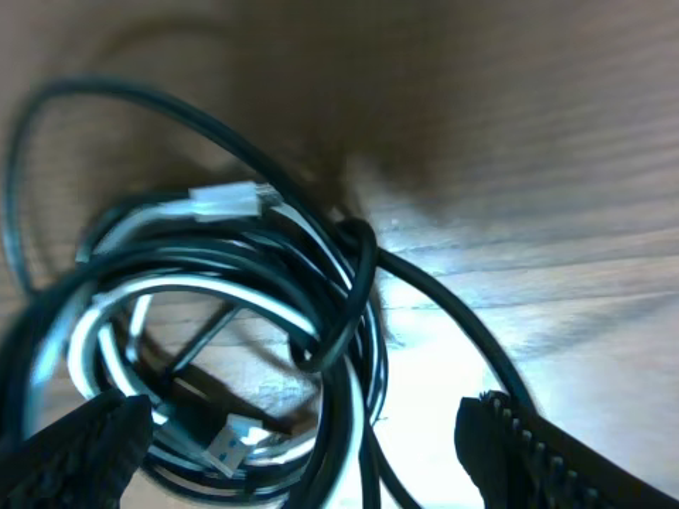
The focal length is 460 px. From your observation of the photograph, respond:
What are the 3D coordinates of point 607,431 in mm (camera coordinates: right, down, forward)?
(93, 62, 166)

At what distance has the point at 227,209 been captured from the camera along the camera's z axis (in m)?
0.136

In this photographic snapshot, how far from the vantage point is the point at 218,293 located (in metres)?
0.129

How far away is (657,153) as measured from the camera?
13.9 cm

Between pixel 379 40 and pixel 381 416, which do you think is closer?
pixel 379 40

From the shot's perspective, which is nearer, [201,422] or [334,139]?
[334,139]

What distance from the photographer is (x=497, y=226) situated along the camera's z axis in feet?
0.484

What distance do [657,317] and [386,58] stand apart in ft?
0.387

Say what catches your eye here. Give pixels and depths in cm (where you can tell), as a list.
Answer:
- small white plug [225, 202]: 13.5 cm
- white cable [204, 283]

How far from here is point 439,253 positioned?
151mm

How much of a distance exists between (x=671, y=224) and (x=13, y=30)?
0.697 ft

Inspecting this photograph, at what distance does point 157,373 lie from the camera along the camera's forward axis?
0.551 ft

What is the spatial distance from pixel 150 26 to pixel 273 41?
0.126 feet

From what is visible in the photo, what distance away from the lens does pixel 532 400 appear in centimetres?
16.4

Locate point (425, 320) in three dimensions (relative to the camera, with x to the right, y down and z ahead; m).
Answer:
(0.028, 0.022, 0.158)

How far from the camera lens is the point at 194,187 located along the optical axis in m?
0.148

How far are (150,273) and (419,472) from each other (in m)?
0.123
